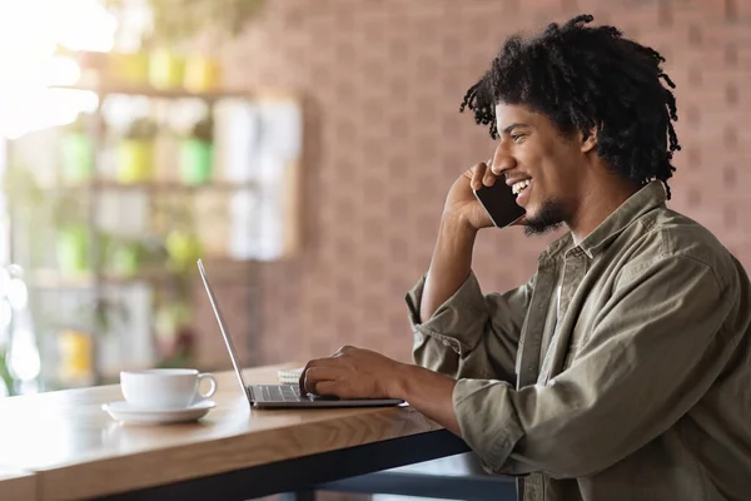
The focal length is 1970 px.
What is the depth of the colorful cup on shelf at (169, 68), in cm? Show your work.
Opposite edges: (165, 48), (165, 89)
Actual span ≈ 16.8 cm
Apparent span = 89 - 48 = 41 px
Depth = focal length * actual span / apparent span = 1970 * 16.8 / 41 = 807.2 cm
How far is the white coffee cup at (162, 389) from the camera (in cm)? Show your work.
Opposite edges: (121, 388), (216, 388)
Actual span ≈ 12.1 cm
Apparent span = 216 - 121 = 95 px
Depth = focal length * actual span / apparent span = 1970 * 12.1 / 95 = 250.9 cm
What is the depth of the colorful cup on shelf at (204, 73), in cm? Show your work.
Opposite edges: (202, 54), (202, 92)
Actual span ≈ 16.0 cm
Apparent span = 92 - 54 = 38 px
Depth = focal length * actual span / apparent span = 1970 * 16.0 / 38 = 829.5 cm
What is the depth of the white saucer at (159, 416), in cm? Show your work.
Opposite edges: (102, 408), (214, 407)
Actual span ≈ 14.1 cm
Apparent span = sqrt((214 - 102)^2 + (408 - 407)^2) = 112 px
Depth = focal length * actual span / apparent span = 1970 * 14.1 / 112 = 248.0 cm
